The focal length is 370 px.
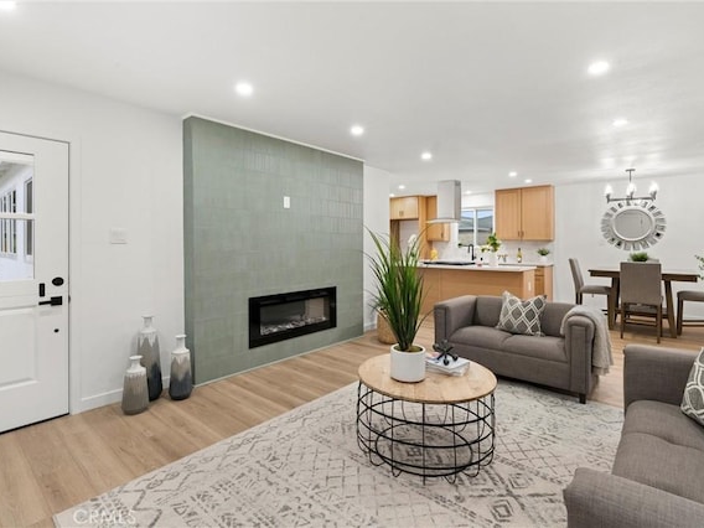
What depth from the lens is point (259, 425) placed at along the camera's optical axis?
2681 millimetres

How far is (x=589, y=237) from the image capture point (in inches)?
278

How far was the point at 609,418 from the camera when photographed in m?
2.80

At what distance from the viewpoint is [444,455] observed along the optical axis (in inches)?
89.9

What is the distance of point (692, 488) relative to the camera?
50.7 inches

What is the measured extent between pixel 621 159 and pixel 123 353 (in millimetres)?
6305

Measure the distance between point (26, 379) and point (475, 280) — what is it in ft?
18.4

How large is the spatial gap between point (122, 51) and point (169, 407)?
8.45 feet

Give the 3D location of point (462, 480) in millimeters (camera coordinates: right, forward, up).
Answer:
(610, 2045, -1192)

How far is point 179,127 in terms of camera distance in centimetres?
344

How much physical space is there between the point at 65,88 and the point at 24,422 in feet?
8.16

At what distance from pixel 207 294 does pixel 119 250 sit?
2.65ft

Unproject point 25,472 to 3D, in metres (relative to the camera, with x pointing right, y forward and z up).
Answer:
(-1.88, 2.12, -1.20)

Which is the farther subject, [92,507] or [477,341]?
[477,341]

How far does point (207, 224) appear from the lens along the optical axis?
3459mm

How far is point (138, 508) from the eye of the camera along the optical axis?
1.84 m

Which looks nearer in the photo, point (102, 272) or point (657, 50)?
point (657, 50)

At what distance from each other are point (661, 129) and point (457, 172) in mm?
2653

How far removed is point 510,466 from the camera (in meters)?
2.17

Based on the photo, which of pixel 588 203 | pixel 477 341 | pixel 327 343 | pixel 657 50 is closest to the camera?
pixel 657 50

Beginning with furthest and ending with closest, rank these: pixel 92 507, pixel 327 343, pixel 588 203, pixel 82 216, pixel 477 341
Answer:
pixel 588 203 → pixel 327 343 → pixel 477 341 → pixel 82 216 → pixel 92 507

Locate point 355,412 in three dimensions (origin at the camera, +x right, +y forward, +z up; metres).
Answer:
(0.02, 2.89, -1.16)

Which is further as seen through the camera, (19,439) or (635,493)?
(19,439)
